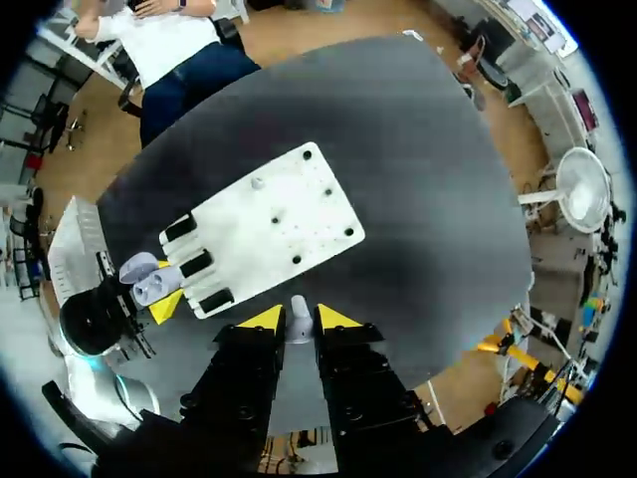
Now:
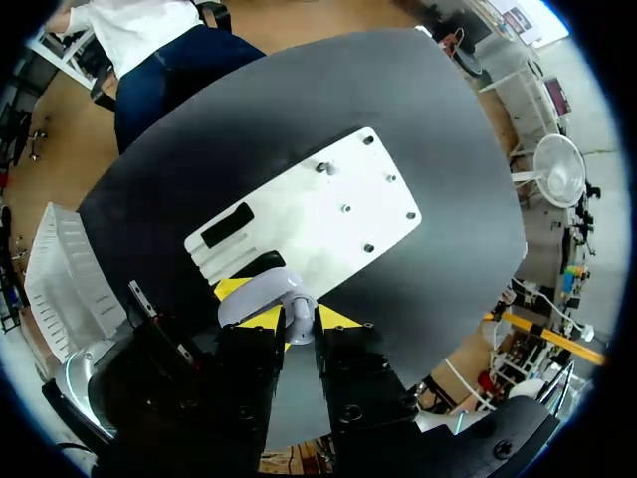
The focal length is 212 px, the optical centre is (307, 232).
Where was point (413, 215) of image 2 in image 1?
[351, 231]
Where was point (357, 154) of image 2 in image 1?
[294, 169]
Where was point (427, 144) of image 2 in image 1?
[386, 155]
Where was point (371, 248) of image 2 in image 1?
[298, 260]
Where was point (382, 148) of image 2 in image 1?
[324, 162]
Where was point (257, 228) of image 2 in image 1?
[204, 231]
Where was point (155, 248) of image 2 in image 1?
[142, 239]
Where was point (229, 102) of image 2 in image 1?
[199, 126]
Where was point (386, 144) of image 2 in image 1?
[329, 158]
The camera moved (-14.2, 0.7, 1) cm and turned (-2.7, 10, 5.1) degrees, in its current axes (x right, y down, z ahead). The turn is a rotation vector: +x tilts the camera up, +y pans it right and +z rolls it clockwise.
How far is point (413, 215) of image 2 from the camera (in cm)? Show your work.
Same point in image 1: (351, 231)
Lens distortion: too large to triangulate
Depth ≈ 27.7 cm
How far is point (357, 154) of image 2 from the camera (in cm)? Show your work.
Same point in image 1: (294, 169)
Lens distortion: small
With the camera's turn undone = (294, 169) rotated by (2.7, -10, -5.1) degrees = (249, 159)
Disparity in x = 249 - 357 = -108 px
Pixels from centre = 249 - 307 = -58 px
Depth = (focal length × move right - pixels from centre × move ahead) / disparity = (212 × (-14.2) - (-58) × 1) / (-108) = (-3010.4 - (-58)) / (-108) = -2952.4 / (-108) = 27.3 cm
